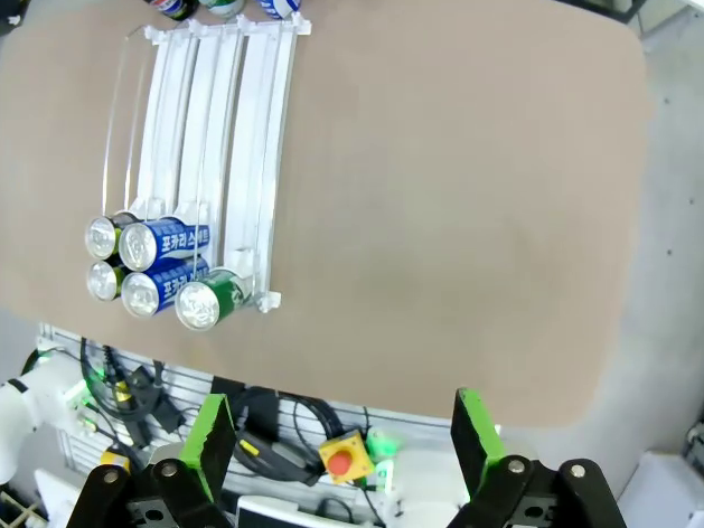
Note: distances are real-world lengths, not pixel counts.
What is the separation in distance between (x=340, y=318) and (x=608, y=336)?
0.375 metres

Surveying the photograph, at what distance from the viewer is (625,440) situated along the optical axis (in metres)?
1.420

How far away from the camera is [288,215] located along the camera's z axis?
51.2cm

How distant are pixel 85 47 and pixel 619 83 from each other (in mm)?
824

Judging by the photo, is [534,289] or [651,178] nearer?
[534,289]

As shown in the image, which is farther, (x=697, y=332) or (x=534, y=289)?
(x=697, y=332)

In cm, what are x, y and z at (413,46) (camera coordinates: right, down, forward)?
(7.7, -27.5, 45.9)

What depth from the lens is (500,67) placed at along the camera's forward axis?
0.449m

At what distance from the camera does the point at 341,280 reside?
1.695 feet

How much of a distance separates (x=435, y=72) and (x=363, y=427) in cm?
59.9

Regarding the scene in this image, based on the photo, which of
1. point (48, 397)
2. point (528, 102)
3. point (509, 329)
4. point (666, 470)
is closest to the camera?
point (528, 102)

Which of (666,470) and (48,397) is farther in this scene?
(666,470)

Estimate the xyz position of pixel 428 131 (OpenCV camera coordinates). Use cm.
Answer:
(9.3, -16.3, 47.5)

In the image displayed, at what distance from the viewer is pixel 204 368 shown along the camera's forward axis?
1.855 ft

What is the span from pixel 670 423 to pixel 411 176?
1883 mm

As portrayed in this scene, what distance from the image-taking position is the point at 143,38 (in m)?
0.498

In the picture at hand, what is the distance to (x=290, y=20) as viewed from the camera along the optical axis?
1.511ft

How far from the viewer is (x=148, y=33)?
46.8 centimetres

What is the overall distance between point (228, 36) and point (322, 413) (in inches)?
25.08

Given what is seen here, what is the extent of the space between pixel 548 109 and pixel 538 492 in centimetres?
49.0

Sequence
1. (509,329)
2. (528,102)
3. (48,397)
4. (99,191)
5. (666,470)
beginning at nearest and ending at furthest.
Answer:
1. (528,102)
2. (509,329)
3. (99,191)
4. (48,397)
5. (666,470)

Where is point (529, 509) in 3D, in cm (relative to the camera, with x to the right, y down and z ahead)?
(4.6, 6.3, 8.4)

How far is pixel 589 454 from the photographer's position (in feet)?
4.761
